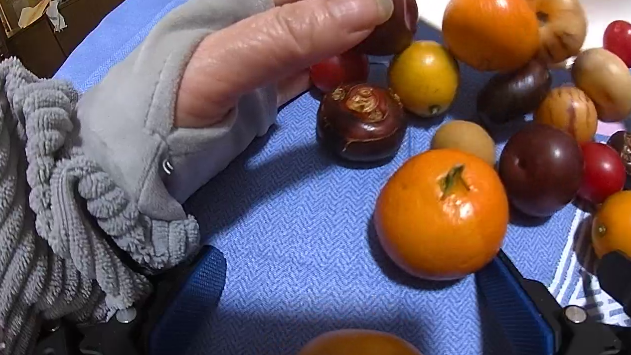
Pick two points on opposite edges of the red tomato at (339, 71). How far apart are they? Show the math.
Real size: about 3.1 cm
Edges: (311, 80), (368, 62)
Size in pixels = sqrt((368 - 311)^2 + (80 - 62)^2) = 60 px
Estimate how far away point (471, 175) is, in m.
0.09
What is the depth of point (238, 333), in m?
0.09
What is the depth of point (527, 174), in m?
0.10
